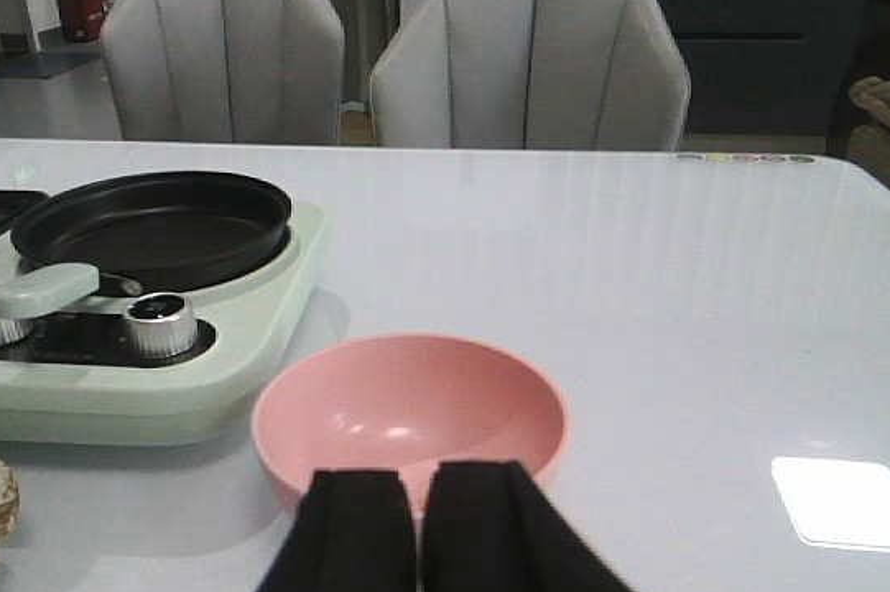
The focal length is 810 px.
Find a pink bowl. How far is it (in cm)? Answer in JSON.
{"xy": [405, 403], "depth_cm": 39.6}
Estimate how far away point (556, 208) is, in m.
0.720
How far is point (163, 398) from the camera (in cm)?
36.1
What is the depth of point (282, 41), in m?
1.702
